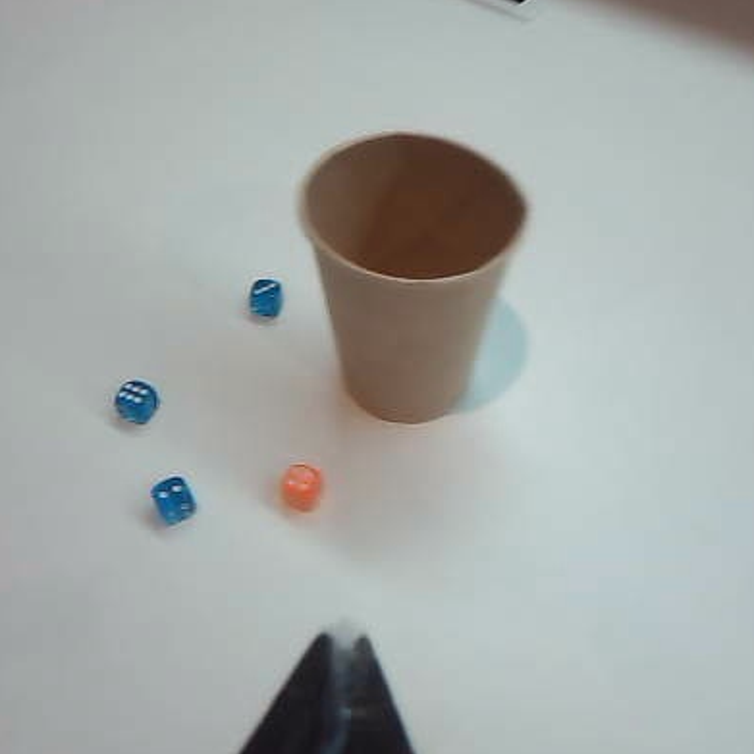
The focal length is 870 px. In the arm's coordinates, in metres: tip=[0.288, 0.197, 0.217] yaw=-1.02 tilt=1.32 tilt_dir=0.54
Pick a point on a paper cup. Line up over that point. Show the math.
Paper cup: pixel (409, 220)
Going straight down, the gripper lands: below the picture
Gap right in the picture ≈ 0.004 m
Gap up in the picture ≈ 0.213 m
Picture right, in the arm's axes = (cos(yaw), sin(yaw)) = (cos(-1.02), sin(-1.02)) = (0.523, -0.852)
Picture up, in the arm's axes = (-sin(yaw), cos(yaw)) = (0.852, 0.523)
Move = gap right × picture right + gap up × picture up = 0.004 × (0.523, -0.852) + 0.213 × (0.852, 0.523) = (0.184, 0.108) m
Goal = tip + move = (0.288, 0.197) + (0.184, 0.108) = (0.472, 0.305) m
Distance to move = √(0.184² + 0.108²) = 0.213 m
Lined up before the move (within 0.02 m)? 0.213 ≥ 0.02, so no
